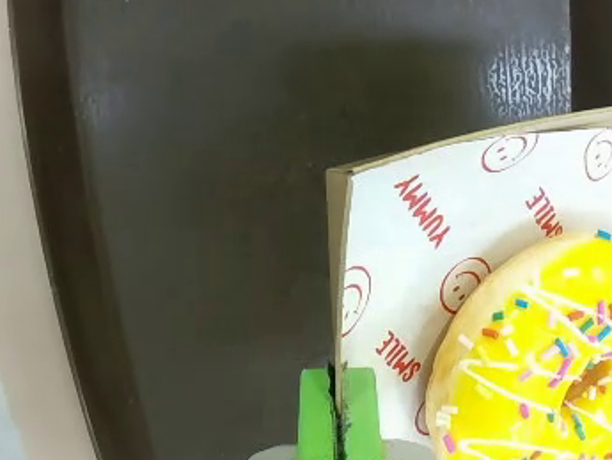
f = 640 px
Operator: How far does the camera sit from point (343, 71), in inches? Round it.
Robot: ~12 inches
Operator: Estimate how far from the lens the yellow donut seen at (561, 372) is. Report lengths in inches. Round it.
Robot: ~6 inches
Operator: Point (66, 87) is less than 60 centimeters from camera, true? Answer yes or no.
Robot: yes
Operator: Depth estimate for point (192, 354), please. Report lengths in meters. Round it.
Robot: ~0.35 meters
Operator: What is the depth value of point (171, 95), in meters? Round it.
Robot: ~0.31 meters
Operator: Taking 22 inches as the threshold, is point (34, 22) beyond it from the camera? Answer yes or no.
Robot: no
